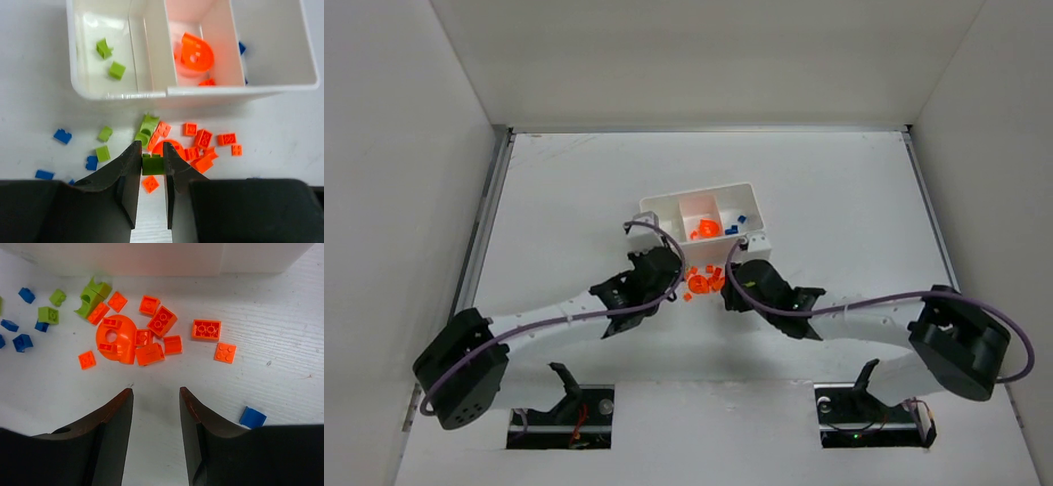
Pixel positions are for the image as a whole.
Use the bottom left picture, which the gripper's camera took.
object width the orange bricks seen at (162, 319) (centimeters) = 1.8
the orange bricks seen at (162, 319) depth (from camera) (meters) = 0.180
